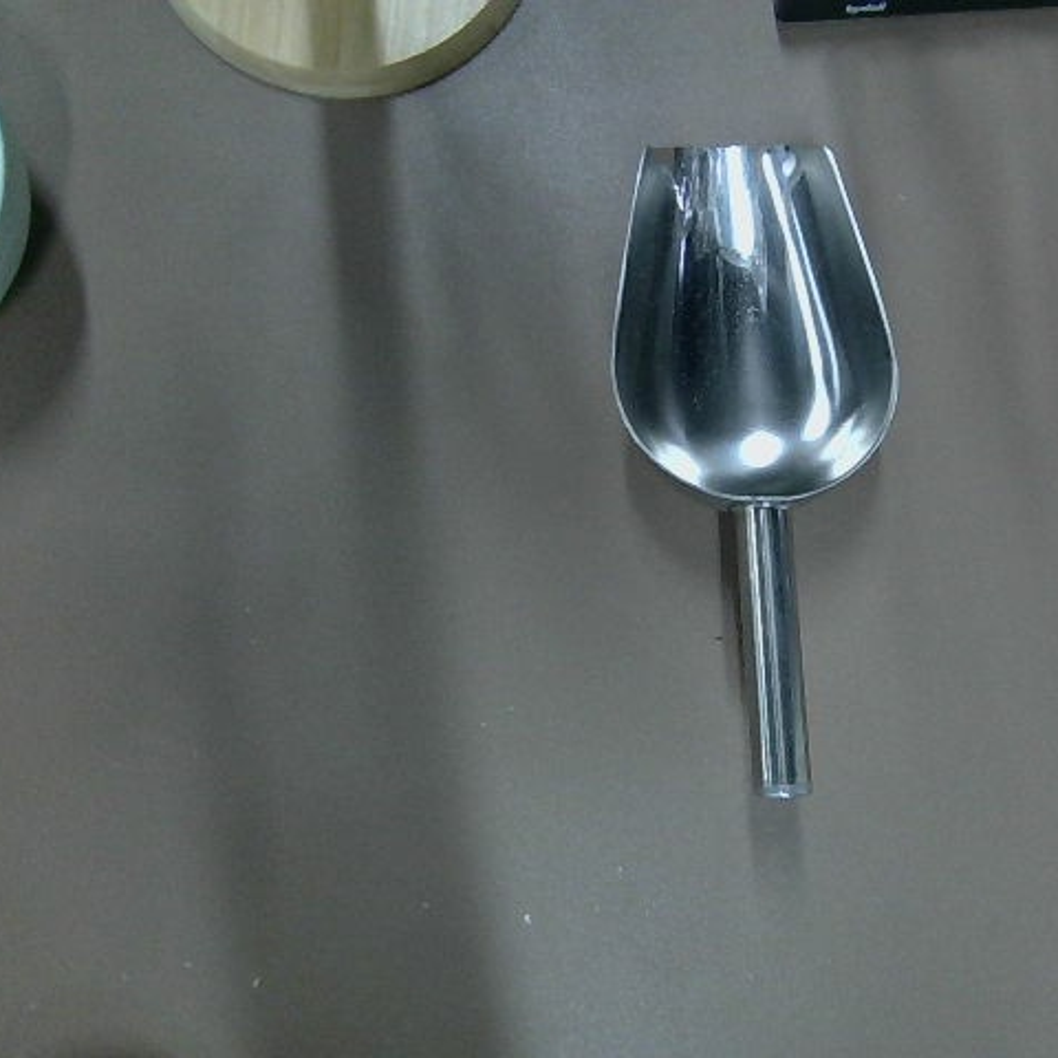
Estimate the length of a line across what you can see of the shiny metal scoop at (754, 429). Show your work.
Actual span ≈ 19.6 cm
Edge pixels: (754, 146), (754, 691)
Span in the image = 691 - 146 = 545 px
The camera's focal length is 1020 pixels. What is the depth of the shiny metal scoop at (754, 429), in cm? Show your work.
Distance = focal length × actual span / span in the image = 1020 × 19.6 / 545 = 36.7 cm
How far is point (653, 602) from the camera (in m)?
0.375
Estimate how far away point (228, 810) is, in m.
0.361
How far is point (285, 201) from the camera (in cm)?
37.8
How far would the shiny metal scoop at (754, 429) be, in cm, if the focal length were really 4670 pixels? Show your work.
Distance = focal length × actual span / span in the image = 4670 × 19.6 / 545 = 167.9 cm
